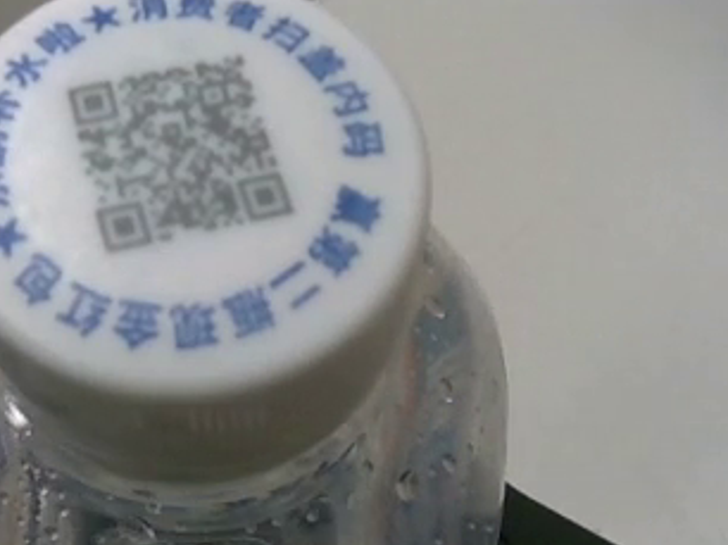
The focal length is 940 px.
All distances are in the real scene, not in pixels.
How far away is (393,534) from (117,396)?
0.103 ft

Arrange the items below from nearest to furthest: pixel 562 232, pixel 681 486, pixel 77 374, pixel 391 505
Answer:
1. pixel 77 374
2. pixel 391 505
3. pixel 681 486
4. pixel 562 232

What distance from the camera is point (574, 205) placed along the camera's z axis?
653mm

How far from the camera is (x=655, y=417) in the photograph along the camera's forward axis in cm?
55.2

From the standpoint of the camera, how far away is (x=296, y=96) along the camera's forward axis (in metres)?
0.076

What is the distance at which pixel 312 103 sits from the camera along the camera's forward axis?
76 millimetres

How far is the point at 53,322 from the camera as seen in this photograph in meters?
0.063

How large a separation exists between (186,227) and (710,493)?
50.4 cm

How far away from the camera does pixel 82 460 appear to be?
0.072m

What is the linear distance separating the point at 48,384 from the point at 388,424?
0.032 metres

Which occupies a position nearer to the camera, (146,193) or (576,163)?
(146,193)

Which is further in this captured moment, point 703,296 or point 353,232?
point 703,296

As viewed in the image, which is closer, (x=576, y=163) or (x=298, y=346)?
(x=298, y=346)

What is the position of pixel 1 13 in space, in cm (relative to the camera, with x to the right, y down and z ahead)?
(-35.3, -25.4, 88.2)

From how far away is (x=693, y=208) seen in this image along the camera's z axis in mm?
614

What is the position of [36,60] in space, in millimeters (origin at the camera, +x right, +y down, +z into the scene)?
(-27, -18, 75)

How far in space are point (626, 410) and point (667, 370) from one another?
3.3cm

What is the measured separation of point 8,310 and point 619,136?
64.4cm

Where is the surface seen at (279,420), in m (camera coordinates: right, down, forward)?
(-0.006, 0.011, 0.068)

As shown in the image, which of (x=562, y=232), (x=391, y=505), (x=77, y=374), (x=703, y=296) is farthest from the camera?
(x=562, y=232)

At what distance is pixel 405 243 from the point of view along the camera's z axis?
0.232ft

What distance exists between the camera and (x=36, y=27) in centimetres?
7.7

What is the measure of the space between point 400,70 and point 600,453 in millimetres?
389
